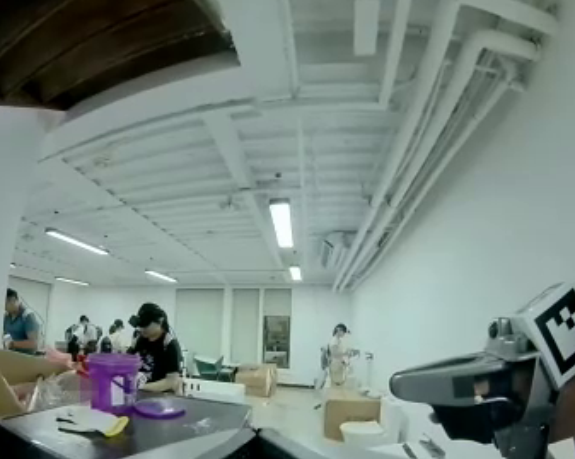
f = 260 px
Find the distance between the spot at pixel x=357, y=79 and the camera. I'd say 1.56 m.
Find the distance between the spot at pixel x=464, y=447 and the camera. I'd say 1.12 m.
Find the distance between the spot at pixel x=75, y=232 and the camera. I'd say 3.47 m.
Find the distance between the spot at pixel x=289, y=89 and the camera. I'd say 1.43 m.
